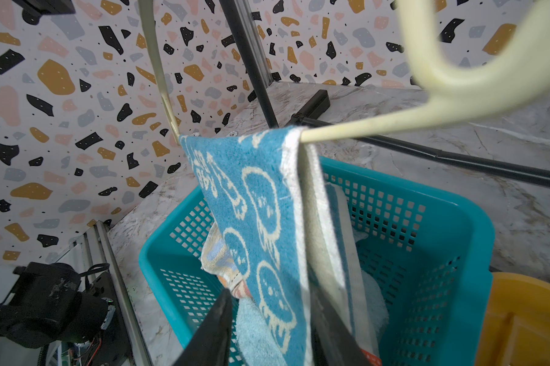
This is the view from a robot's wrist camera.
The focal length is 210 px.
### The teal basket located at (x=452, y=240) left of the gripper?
Nope.

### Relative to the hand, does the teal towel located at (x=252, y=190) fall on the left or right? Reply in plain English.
To line up with the teal towel located at (x=252, y=190), the gripper must shift left.

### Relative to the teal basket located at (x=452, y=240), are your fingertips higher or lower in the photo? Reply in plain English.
In the photo, the fingertips appear lower than the teal basket located at (x=452, y=240).

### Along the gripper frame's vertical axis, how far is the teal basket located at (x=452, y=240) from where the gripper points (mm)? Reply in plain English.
The up/down offset of the teal basket located at (x=452, y=240) from the tool axis, in the gripper's own frame, is 54 mm down.

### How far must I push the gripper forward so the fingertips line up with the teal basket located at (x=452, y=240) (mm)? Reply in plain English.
Measured along the approach axis, the fingertips are short of the teal basket located at (x=452, y=240) by 99 mm.

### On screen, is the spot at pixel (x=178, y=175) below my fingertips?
Nope.

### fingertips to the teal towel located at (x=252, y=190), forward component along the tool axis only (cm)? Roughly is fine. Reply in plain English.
Only counting the approach direction, the teal towel located at (x=252, y=190) is forward of the fingertip plane by 4 cm.

